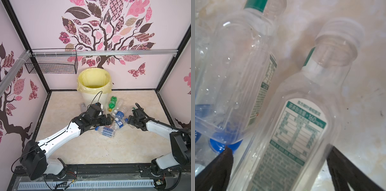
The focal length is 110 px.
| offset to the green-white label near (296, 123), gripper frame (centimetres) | right: 1.3, up: 3.4, back: 0.4 |
